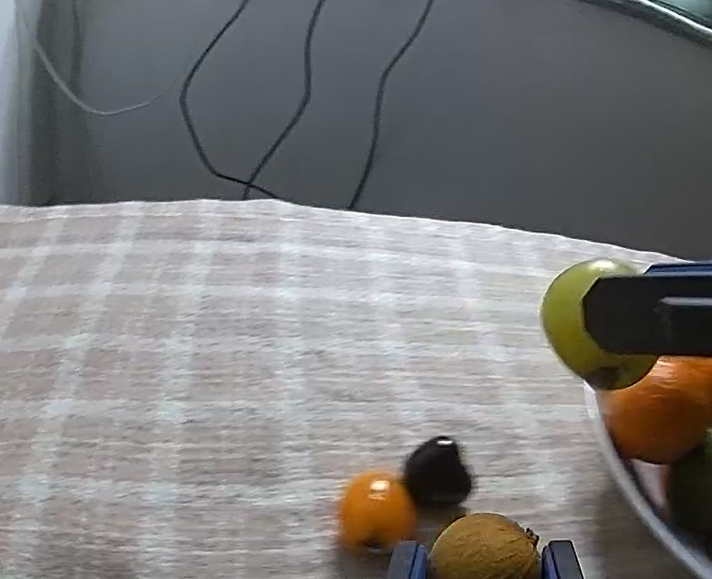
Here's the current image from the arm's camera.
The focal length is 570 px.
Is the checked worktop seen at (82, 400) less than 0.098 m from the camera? no
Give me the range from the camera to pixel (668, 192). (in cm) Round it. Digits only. 68
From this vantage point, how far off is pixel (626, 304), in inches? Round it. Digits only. 4
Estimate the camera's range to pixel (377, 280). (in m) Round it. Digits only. 0.30
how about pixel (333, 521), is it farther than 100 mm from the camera yes
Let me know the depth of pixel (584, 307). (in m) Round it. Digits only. 0.12
